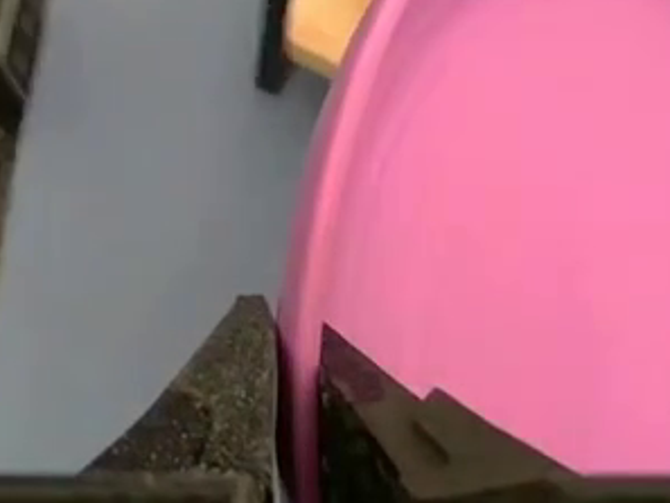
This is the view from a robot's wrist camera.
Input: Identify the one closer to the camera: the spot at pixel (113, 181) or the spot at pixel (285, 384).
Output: the spot at pixel (285, 384)
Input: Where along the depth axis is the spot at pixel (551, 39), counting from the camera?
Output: 15.5 cm
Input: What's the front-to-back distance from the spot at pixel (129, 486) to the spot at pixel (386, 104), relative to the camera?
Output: 9.5 cm
